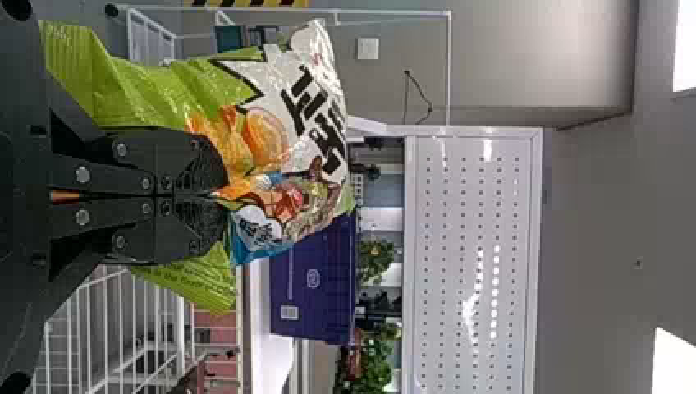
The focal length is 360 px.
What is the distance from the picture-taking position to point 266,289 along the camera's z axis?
1.369 metres

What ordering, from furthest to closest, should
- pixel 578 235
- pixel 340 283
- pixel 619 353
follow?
pixel 578 235 > pixel 619 353 > pixel 340 283

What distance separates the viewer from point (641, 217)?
1918mm

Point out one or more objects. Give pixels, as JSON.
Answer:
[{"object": "green snack bag", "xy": [271, 132]}]

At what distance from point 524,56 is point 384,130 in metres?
1.941

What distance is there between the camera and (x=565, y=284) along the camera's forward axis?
2660 millimetres

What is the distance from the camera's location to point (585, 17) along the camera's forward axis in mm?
1980

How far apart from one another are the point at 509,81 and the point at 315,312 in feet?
5.491

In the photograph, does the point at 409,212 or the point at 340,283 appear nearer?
the point at 409,212

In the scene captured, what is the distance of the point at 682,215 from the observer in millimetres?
1658

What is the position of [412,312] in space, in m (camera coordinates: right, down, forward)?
(0.094, 0.170, 0.516)

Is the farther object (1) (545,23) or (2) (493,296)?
(1) (545,23)

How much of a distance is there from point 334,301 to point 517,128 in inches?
41.14

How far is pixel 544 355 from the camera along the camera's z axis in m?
2.965

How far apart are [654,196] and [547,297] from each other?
139.8 centimetres

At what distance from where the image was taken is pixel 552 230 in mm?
2868

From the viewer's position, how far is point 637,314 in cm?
193.0

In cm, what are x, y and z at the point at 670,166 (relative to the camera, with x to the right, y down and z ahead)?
(158.4, -14.2, 173.0)
